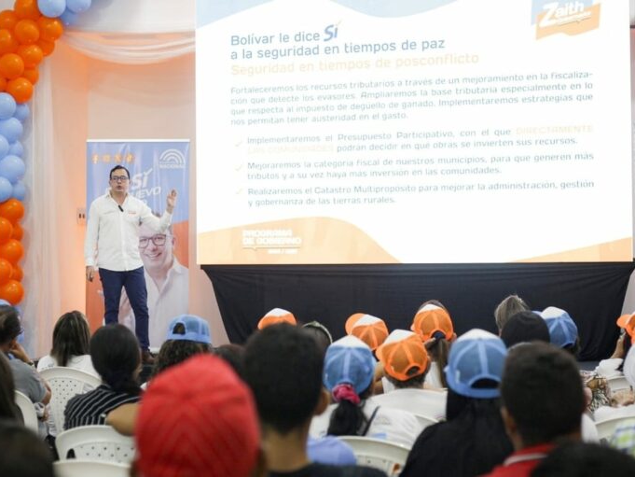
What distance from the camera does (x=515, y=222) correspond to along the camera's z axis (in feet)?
20.9

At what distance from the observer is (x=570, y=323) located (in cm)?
360

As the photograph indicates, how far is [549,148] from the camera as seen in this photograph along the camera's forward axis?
631 centimetres

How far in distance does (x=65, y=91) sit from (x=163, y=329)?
243 centimetres

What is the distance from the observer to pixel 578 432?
1611 millimetres

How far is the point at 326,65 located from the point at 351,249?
1.47 metres

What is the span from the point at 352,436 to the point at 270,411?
2.72 ft

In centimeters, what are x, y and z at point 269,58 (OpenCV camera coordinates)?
(-38, -145, 669)

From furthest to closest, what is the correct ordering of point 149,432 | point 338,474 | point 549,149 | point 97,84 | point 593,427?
point 97,84 > point 549,149 > point 593,427 > point 338,474 > point 149,432

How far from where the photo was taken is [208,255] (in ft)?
22.2

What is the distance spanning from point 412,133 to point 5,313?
372cm

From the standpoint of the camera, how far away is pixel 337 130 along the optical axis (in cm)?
659

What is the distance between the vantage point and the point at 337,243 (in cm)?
658

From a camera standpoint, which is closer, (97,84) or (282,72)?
(282,72)

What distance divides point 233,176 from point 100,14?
197 centimetres

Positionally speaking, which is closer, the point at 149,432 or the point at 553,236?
the point at 149,432

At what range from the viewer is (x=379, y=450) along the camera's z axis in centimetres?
220

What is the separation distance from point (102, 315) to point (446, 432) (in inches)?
220

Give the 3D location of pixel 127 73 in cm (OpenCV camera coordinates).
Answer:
(-182, -158, 796)

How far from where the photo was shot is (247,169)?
6731 mm

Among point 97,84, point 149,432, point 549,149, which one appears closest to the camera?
point 149,432

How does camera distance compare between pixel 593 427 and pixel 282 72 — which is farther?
pixel 282 72

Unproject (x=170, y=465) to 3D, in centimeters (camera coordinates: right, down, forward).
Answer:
(-18, 27, 100)
